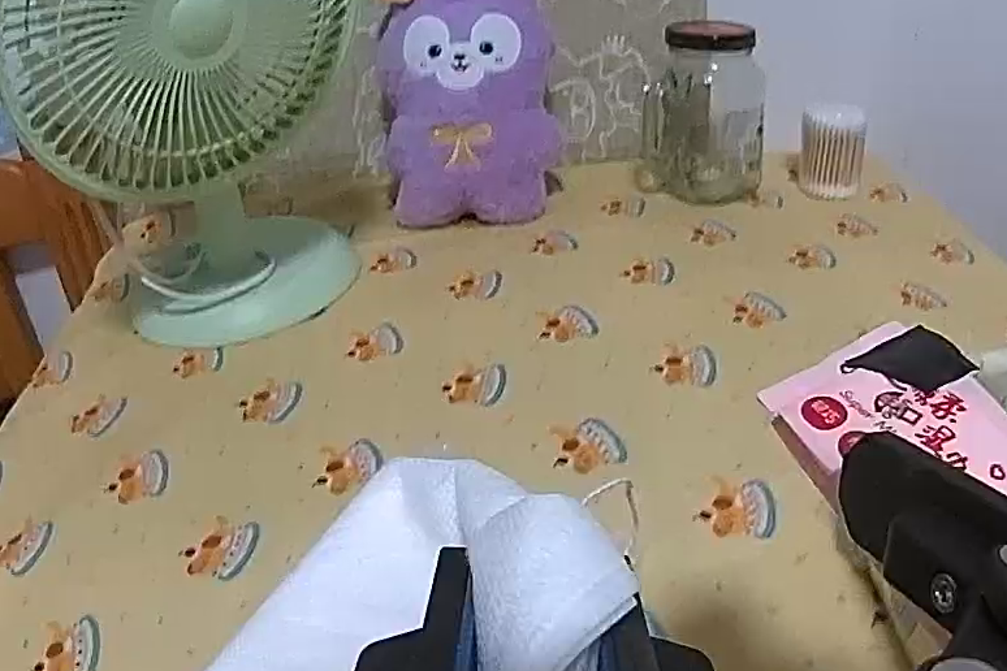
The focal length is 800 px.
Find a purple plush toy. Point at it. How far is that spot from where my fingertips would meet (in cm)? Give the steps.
Where the fingertips would meet: at (523, 575), depth: about 13.1 cm
Purple plush toy: at (471, 108), depth: about 58.2 cm
Ahead = object depth - fingertip depth = 58.2 - 13.1 = 45.1 cm
Right of the fingertips: about -4.0 cm
Down from the fingertips: about -22.9 cm
Distance = sqrt(ahead^2 + right^2 + down^2) = sqrt(45.1^2 + (-4.0)^2 + (-22.9)^2) = 50.7 cm
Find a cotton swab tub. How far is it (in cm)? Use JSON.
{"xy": [834, 134], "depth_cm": 60.6}
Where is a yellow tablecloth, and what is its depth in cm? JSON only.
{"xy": [517, 316], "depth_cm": 50.2}
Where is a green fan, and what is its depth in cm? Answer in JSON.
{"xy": [185, 69], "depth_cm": 37.0}
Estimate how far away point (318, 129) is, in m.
0.679
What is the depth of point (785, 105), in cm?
71.9
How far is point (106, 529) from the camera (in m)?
0.359
